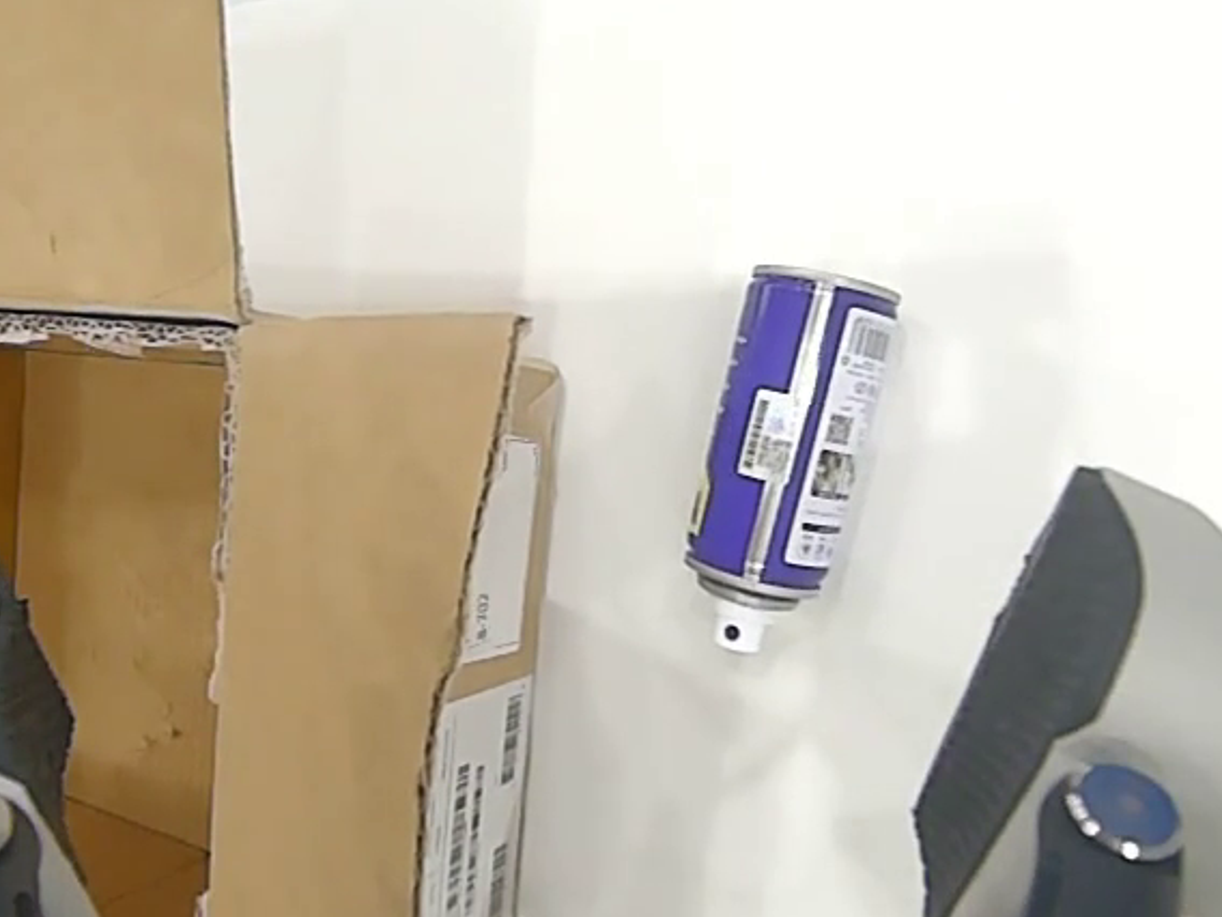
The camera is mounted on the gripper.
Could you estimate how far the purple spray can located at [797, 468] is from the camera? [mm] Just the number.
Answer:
298
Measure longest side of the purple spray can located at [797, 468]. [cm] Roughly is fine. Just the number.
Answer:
12
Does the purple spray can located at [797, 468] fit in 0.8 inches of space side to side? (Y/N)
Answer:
N.
